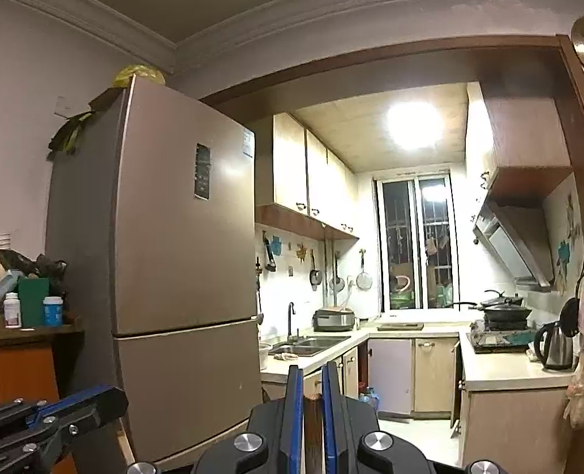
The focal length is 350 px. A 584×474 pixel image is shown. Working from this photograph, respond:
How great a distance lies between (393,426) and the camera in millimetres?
2456

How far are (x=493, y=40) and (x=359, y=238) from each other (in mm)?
2447

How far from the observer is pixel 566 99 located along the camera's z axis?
3.263 ft

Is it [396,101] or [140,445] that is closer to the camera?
[140,445]

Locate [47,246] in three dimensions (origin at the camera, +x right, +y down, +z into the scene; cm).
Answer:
(-91.0, 0.5, 106.6)

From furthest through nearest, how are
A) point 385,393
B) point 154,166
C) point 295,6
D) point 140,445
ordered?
point 385,393, point 295,6, point 154,166, point 140,445

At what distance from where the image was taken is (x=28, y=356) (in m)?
0.686

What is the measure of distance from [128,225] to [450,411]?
2736 mm

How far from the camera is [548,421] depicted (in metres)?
0.980

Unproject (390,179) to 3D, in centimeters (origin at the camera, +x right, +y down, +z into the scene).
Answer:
(97.8, -59.1, 338.1)

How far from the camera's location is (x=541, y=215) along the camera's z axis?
64.86 inches

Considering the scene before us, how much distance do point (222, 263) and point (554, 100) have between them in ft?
5.016

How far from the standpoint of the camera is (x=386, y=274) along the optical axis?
3339 mm

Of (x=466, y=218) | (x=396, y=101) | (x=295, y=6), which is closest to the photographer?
(x=295, y=6)

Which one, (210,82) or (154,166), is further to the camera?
(210,82)

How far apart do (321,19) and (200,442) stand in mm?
1716

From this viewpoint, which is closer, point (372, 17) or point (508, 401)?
point (508, 401)

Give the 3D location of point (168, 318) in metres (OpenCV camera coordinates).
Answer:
(-0.326, 0.206, 0.855)

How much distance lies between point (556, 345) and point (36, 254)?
6.986 ft

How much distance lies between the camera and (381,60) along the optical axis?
1231 mm

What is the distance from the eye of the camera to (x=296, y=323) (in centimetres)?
257.3

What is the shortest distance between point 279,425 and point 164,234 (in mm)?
867

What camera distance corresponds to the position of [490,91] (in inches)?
49.98
